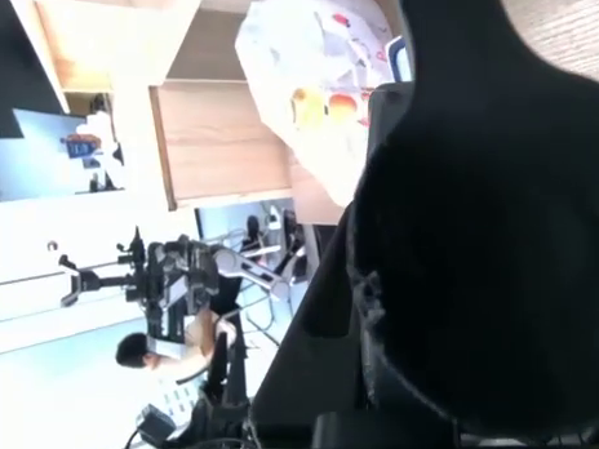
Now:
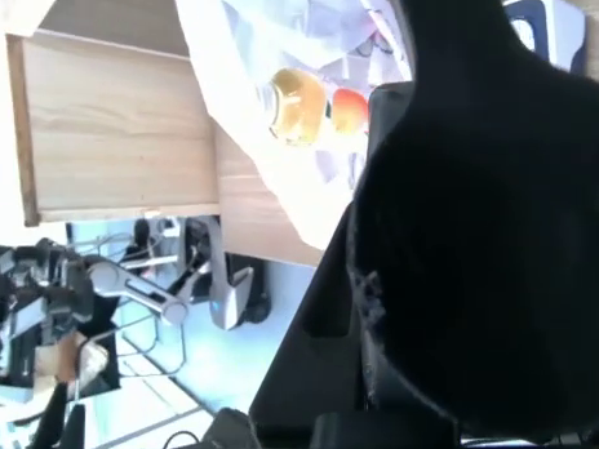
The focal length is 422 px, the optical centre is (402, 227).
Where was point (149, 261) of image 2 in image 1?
[260, 250]
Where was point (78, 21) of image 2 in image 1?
[187, 69]
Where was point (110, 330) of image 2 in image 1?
[235, 310]
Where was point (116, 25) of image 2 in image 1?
[211, 67]
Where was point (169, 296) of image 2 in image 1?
[275, 276]
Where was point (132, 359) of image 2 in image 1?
[254, 336]
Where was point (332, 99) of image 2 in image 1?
[330, 103]
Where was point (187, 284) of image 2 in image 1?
[288, 265]
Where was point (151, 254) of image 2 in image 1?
[261, 245]
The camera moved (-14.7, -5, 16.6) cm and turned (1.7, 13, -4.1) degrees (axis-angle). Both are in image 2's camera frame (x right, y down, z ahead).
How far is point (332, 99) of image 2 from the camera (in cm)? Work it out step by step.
Same point in image 1: (330, 103)
Lens distortion: small
Corrected for the turn = (330, 103) rotated by (-1.7, -13, 4.1) degrees = (236, 100)
Disparity in x = 236 − 332 = -96 px
Pixels from centre = 236 − 402 = -166 px
Depth = (focal length × move right − pixels from centre × move ahead) ÷ disparity = (422 × (-14.7) − (-166) × 16.6) ÷ (-96) = (-6203.4 − (-2755.6)) ÷ (-96) = -3447.8 ÷ (-96) = 35.9 cm
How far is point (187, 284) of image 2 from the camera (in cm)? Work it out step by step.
Same point in image 1: (288, 265)
Lens distortion: small
Corrected for the turn = (288, 265) rotated by (-1.7, -13, 4.1) degrees = (173, 269)
Disparity in y = 269 − 284 = -15 px
Pixels from centre = 269 − 227 = 42 px
Depth = (focal length × move down − pixels from centre × move ahead) ÷ disparity = (422 × (-5) − 42 × 16.6) ÷ (-15) = (-2110 − 697.2) ÷ (-15) = -2807.2 ÷ (-15) = 187.1 cm
